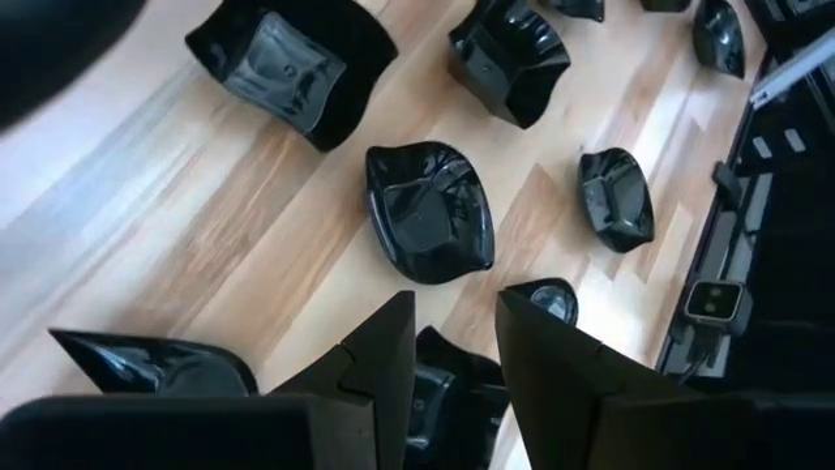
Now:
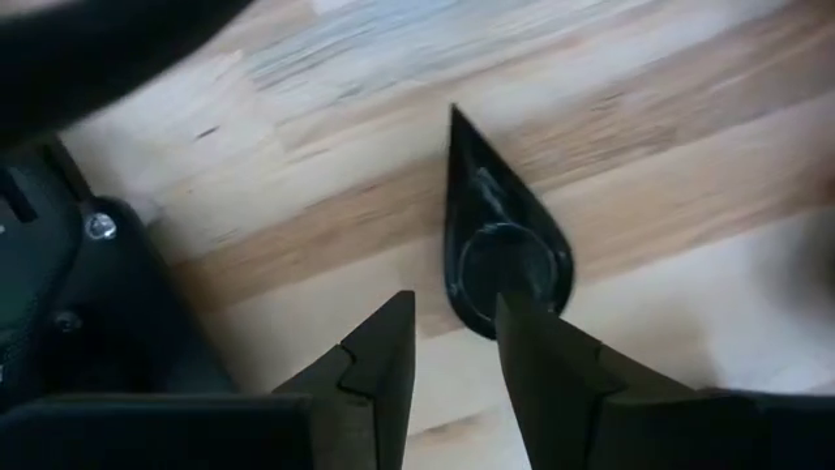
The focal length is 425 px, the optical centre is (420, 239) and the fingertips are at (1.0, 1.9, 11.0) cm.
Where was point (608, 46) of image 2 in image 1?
[162, 219]
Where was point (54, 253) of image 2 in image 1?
out of view
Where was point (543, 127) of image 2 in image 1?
[155, 287]
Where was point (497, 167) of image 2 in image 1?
[129, 341]
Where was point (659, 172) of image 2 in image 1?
[258, 261]
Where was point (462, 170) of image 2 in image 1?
[101, 360]
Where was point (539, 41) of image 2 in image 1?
[109, 243]
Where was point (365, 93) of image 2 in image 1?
out of view
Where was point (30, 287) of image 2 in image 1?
out of view
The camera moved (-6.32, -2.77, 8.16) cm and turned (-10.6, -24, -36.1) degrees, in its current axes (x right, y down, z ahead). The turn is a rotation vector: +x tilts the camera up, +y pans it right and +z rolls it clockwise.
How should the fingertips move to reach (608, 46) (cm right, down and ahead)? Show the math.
Match in image 1: (162, 219)
Lens distortion: small
Corrected for the turn = (162, 219) rotated by (10.6, 24, 36.1) degrees = (426, 64)
Disparity in x = 426 - 608 = -182 px
Pixels from centre = 426 - 420 = 6 px
Depth = (focal length * move right - pixels from centre * move ahead) / disparity = (425 * (-6.32) - 6 * 8.16) / (-182) = (-2686 - 48.96) / (-182) = -2734.96 / (-182) = 15.0 cm
Right of the camera ~ 6.8 cm
Down from the camera ~ -7.0 cm
Offset = (right, down, depth) - fingertips = (6.8, -7.0, 15.0) - (1.0, 1.9, 11.0) = (5.8, -8.9, 4.0) cm
Between the fingers? no
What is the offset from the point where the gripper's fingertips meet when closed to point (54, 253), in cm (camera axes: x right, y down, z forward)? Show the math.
Match in image 1: out of view, so can't triangulate
Depth by eye ~ 13.6 cm
Right of the camera ~ -11.9 cm
Down from the camera ~ 0.5 cm
Offset = (right, down, depth) - fingertips = (-11.9, 0.5, 13.6) - (1.0, 1.9, 11.0) = (-12.9, -1.4, 2.6) cm
Between the fingers? no
